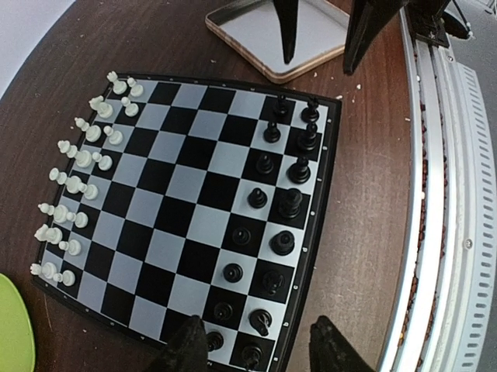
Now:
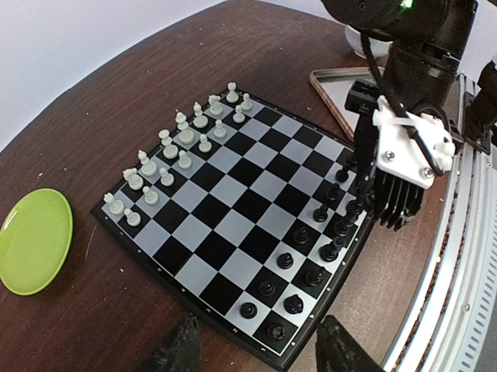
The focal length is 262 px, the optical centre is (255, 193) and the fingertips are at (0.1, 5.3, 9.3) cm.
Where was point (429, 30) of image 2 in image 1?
out of view
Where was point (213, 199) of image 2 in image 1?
[132, 224]
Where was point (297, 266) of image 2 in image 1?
[250, 273]
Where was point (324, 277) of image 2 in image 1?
[287, 274]
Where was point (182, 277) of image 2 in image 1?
[136, 324]
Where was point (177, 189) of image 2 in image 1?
[94, 227]
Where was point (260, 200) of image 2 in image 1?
[181, 205]
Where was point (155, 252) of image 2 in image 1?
[101, 306]
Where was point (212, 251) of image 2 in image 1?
[152, 286]
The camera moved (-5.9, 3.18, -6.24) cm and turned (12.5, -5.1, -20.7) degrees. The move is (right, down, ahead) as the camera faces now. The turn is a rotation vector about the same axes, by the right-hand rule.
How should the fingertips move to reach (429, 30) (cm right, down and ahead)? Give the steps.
In image 1: out of view, so can't triangulate
Depth by eye: about 10.9 cm
Right of the camera: about 10.1 cm
Down from the camera: about -9.5 cm
From the fingertips = (right, down, depth) - fingertips = (10.1, -9.5, 10.9) - (0.1, 5.3, 9.3) = (10.0, -14.8, 1.6) cm
Would closing now pinch that exact spot? no
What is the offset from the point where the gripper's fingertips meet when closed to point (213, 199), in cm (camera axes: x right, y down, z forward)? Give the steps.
In image 1: (132, 224)
Lens distortion: too large to triangulate
Depth by eye: about 28.7 cm
Right of the camera = (x - centre x) * depth / focal length = (213 - 255) * 28.7 / 262 = -4.6 cm
Down from the camera = (y - centre y) * depth / focal length = (199 - 193) * 28.7 / 262 = 0.7 cm
From the fingertips = (right, down, depth) - fingertips = (-4.6, 0.7, 28.7) - (0.1, 5.3, 9.3) = (-4.7, -4.6, 19.4) cm
Would closing now pinch that exact spot? no
